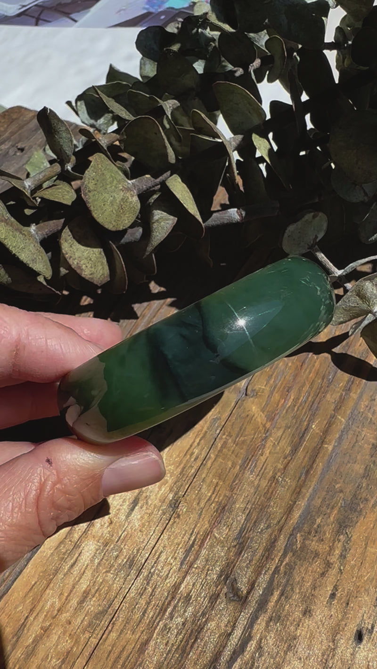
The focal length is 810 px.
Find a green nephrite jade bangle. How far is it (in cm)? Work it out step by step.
Pixel: (197, 351)
Edge pixels: (66, 419), (327, 283)
Apparent size = √((327 − 66)² + (419 − 283)²) = 294 px
Actual size ≈ 6.9 cm
Depth = focal length × actual size / apparent size = 810 × 6.9 / 294 = 19.0 cm
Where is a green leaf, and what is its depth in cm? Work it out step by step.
Pixel: (109, 195)
Edge pixels: (93, 156), (125, 227)
Apparent size = √((125 − 93)² + (227 − 156)²) = 78 px
Actual size ≈ 2.3 cm
Depth = focal length × actual size / apparent size = 810 × 2.3 / 78 = 23.9 cm
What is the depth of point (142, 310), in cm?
28.5
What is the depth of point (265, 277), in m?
0.190
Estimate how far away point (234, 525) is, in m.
0.239
